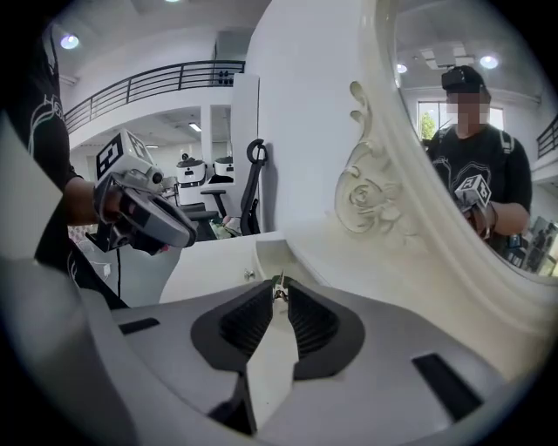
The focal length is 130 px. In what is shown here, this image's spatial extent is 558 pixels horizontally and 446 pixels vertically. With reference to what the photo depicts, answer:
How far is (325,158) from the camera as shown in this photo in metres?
0.364

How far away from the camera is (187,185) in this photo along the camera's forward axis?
2142mm

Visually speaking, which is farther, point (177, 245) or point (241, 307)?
point (177, 245)

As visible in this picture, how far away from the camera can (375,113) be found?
15.6 cm

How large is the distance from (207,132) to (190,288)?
11.038ft

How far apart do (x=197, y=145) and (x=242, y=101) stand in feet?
10.916

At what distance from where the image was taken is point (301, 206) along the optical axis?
54.7 cm

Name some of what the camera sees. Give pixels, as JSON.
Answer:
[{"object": "thin stick", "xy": [279, 281]}]

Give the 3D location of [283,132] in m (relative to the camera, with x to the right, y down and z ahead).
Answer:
(0.014, -0.453, 0.622)

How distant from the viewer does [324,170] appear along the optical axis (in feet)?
1.227

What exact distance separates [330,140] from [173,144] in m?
4.963

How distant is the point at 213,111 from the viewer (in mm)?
2349

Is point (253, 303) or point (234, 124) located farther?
point (234, 124)

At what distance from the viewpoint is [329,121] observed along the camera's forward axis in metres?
0.320

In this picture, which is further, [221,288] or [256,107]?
[256,107]

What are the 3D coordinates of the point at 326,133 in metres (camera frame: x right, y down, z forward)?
(0.136, -0.254, 0.342)

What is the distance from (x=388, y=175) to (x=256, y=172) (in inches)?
27.97

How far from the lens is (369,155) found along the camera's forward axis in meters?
0.198
